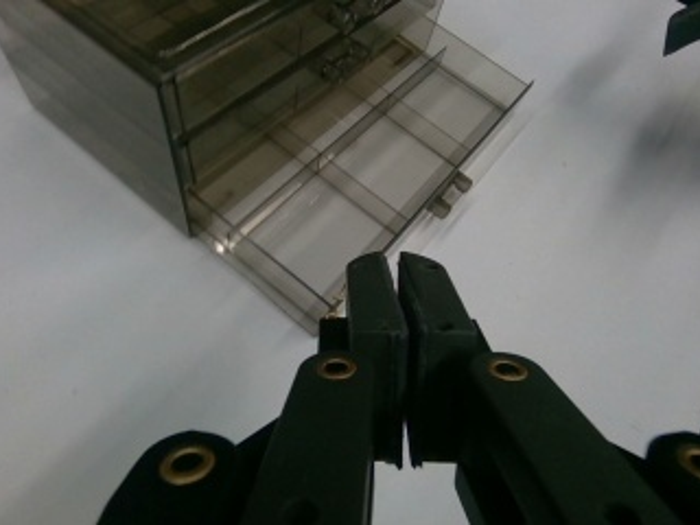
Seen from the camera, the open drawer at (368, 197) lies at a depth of 29 centimeters.
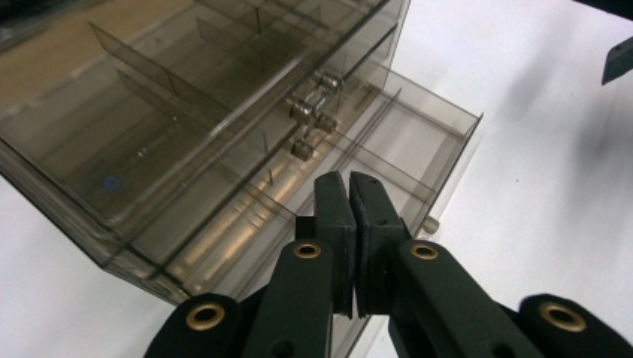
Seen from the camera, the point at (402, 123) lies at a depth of 28 centimeters.
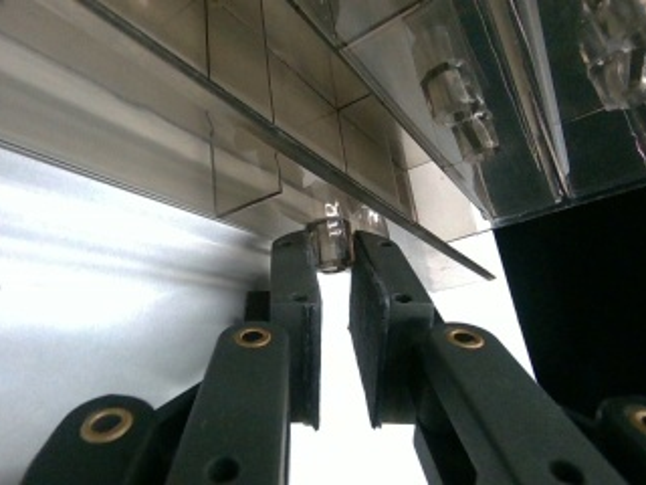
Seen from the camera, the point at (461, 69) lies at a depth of 10 centimeters.
